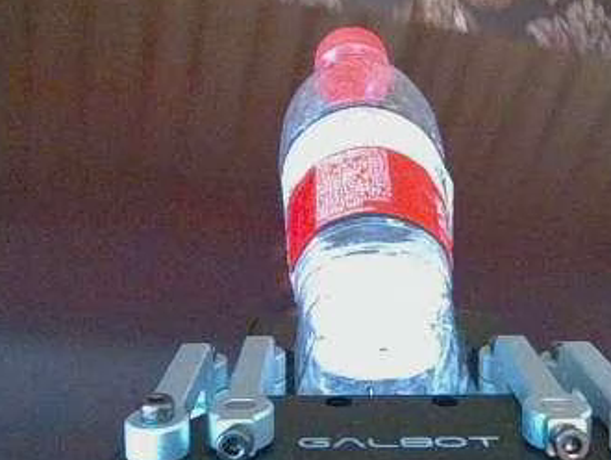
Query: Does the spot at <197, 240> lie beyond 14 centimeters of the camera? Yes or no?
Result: yes
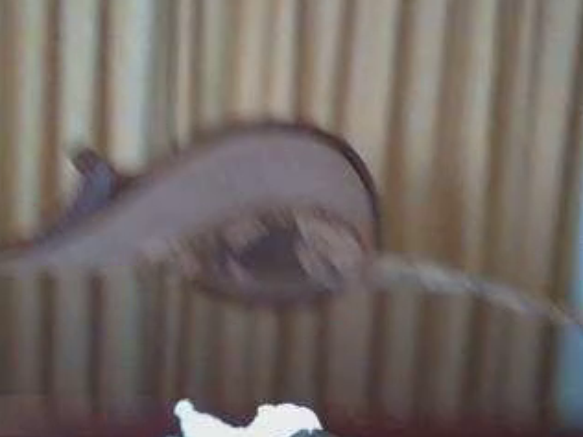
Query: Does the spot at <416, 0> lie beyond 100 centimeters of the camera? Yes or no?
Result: yes
